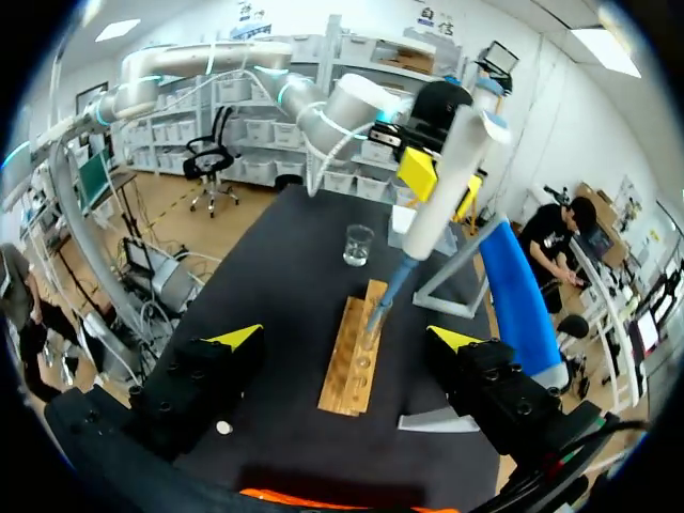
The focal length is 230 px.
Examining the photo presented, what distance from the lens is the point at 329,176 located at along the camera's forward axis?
206.0 centimetres

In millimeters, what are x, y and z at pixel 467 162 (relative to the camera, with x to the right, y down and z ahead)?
(75, -53, 118)

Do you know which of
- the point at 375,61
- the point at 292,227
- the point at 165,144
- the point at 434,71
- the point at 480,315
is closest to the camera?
the point at 480,315

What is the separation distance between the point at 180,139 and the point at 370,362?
3016 mm

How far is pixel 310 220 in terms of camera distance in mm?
680

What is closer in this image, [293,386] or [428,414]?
[428,414]

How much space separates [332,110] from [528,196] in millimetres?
2670

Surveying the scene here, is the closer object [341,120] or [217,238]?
[341,120]

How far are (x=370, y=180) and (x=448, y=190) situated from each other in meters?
1.960

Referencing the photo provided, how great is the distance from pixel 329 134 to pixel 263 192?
205.6cm

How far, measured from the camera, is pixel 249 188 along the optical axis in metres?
2.234

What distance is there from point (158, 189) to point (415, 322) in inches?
125.19

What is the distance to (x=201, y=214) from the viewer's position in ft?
5.961

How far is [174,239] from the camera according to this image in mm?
1524

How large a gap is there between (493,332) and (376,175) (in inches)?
68.19

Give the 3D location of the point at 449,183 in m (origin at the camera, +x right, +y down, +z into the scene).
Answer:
(0.067, -0.043, 0.131)

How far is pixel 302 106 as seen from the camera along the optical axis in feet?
1.280

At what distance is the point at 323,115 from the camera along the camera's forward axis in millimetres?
346

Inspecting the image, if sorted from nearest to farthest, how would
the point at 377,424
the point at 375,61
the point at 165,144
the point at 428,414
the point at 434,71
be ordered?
the point at 428,414
the point at 377,424
the point at 375,61
the point at 434,71
the point at 165,144

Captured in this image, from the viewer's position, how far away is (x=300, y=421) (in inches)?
11.00

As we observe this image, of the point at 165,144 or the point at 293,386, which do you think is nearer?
the point at 293,386

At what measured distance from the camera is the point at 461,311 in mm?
475

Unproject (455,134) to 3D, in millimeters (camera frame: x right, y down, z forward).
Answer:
(68, -71, 115)
